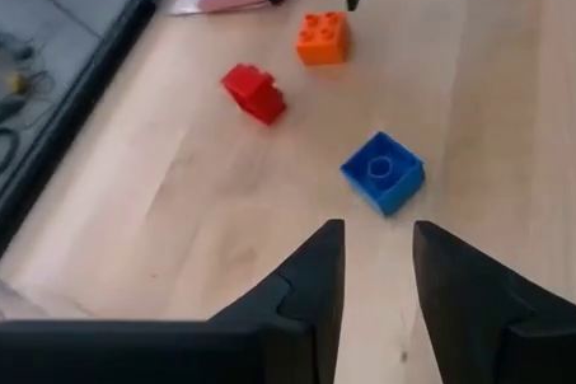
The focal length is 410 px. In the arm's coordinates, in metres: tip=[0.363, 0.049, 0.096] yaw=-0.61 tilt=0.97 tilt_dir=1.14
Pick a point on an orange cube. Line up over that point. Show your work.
Orange cube: at (322, 43)
Going straight down, the gripper lands at: (422, 332)
Offset right in the image ≈ -0.044 m
Offset up in the image ≈ 0.185 m
Image right, in the arm's axes = (cos(yaw), sin(yaw)) = (cos(-0.61), sin(-0.61)) = (0.820, -0.573)
Image up, in the arm's axes = (-sin(yaw), cos(yaw)) = (0.573, 0.820)
Move = offset right × image right + offset up × image up = -0.044 × (0.820, -0.573) + 0.185 × (0.573, 0.820) = (0.070, 0.177) m
Goal = tip + move = (0.363, 0.049) + (0.070, 0.177) = (0.433, 0.226) m
Distance to move = √(0.070² + 0.177²) = 0.190 m
Lined up to begin with (within 0.02 m)? 0.190 ≥ 0.02, so no
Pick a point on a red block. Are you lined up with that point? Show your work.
Red block: at (246, 82)
Going straight down, the gripper lands at: (422, 332)
Offset right in the image ≈ -0.092 m
Offset up in the image ≈ 0.152 m
Image right, in the arm's axes = (cos(yaw), sin(yaw)) = (cos(-0.61), sin(-0.61)) = (0.820, -0.573)
Image up, in the arm's axes = (-sin(yaw), cos(yaw)) = (0.573, 0.820)
Move = offset right × image right + offset up × image up = -0.092 × (0.820, -0.573) + 0.152 × (0.573, 0.820) = (0.012, 0.177) m
Goal = tip + move = (0.363, 0.049) + (0.012, 0.177) = (0.375, 0.226) m
Distance to move = √(0.012² + 0.177²) = 0.177 m
Lined up (within 0.02 m)? 0.177 ≥ 0.02, so no
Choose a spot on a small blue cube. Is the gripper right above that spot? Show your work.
Small blue cube: at (384, 174)
Going straight down, the gripper lands at: (422, 332)
Offset right in the image ≈ -0.008 m
Offset up in the image ≈ 0.073 m
Image right, in the arm's axes = (cos(yaw), sin(yaw)) = (cos(-0.61), sin(-0.61)) = (0.820, -0.573)
Image up, in the arm's axes = (-sin(yaw), cos(yaw)) = (0.573, 0.820)
Move = offset right × image right + offset up × image up = -0.008 × (0.820, -0.573) + 0.073 × (0.573, 0.820) = (0.035, 0.064) m
Goal = tip + move = (0.363, 0.049) + (0.035, 0.064) = (0.398, 0.113) m
Distance to move = √(0.035² + 0.064²) = 0.073 m
Lined up (within 0.02 m)? 0.073 ≥ 0.02, so no
